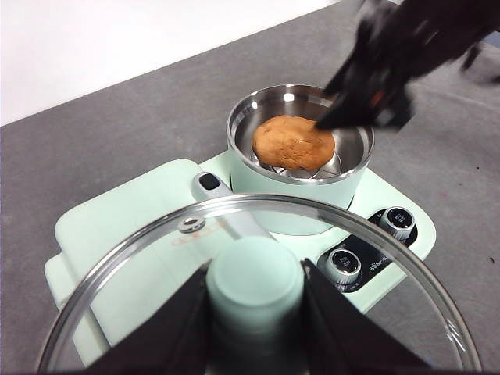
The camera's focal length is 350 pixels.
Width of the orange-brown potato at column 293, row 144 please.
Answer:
about 0.088m
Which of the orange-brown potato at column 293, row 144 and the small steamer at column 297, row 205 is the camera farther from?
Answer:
the orange-brown potato
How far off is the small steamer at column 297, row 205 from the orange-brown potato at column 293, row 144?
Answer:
about 0.200m
